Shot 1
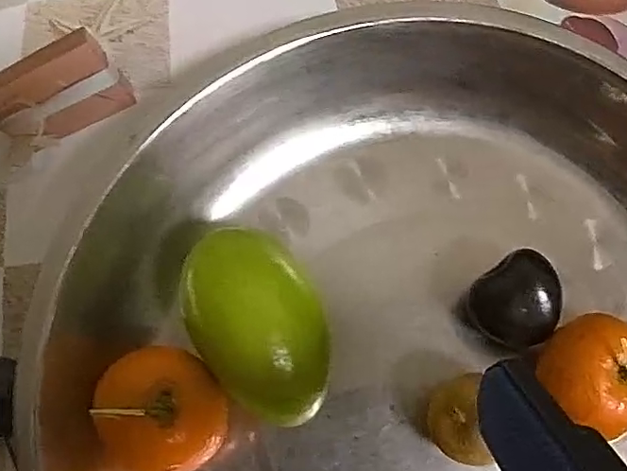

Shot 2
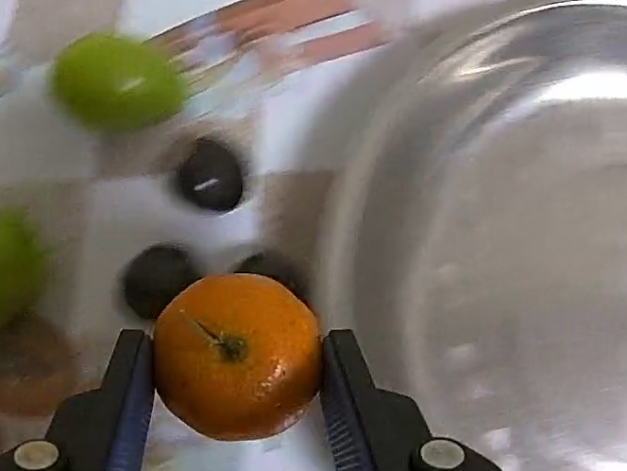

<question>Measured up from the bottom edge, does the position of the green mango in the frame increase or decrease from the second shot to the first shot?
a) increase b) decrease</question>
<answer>b)</answer>
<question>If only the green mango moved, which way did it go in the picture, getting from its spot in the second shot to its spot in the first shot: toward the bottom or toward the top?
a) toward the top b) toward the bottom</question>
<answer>b)</answer>
